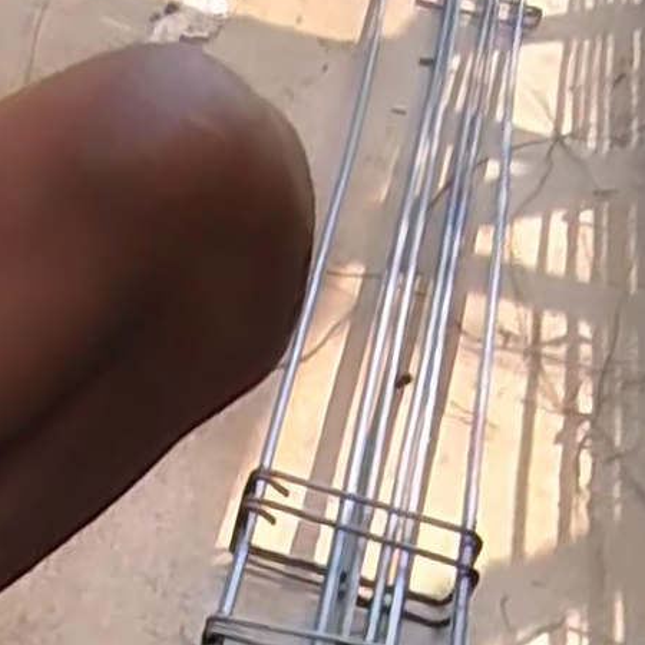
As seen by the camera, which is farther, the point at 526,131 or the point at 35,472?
the point at 526,131

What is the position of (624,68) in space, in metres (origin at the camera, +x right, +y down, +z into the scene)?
(0.367, -0.308, 1.456)

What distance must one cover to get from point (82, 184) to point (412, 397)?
0.577m

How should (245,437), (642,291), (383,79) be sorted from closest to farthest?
(245,437) → (642,291) → (383,79)

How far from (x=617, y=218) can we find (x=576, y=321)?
198 millimetres

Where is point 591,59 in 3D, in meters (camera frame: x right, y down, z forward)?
(0.336, -0.328, 1.496)

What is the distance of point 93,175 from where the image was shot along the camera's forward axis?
325 mm

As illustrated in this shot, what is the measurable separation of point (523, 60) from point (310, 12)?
0.931 ft

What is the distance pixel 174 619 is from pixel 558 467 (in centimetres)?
33.0

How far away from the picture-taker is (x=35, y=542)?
0.396m

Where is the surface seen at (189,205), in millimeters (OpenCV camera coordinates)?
(-39, -33, 322)

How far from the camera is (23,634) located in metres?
0.640

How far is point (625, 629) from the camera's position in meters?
0.726

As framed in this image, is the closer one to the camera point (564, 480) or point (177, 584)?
point (177, 584)

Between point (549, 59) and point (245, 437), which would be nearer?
point (245, 437)

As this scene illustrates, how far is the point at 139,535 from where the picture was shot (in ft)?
2.333

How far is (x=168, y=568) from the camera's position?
2.290ft

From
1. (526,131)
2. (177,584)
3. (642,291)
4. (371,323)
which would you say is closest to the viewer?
(177,584)

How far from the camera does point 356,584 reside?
69.5 centimetres

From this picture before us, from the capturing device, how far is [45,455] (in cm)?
34.1

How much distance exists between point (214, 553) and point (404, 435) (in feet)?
0.633

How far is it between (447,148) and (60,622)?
2.277ft

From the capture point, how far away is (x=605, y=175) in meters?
1.260
